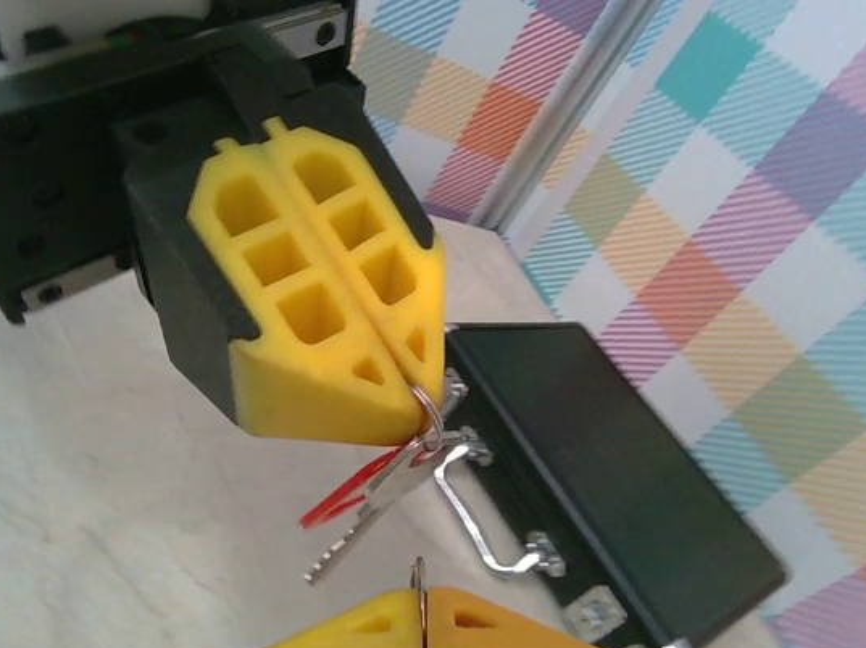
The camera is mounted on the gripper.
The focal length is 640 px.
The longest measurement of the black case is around 11 inches.
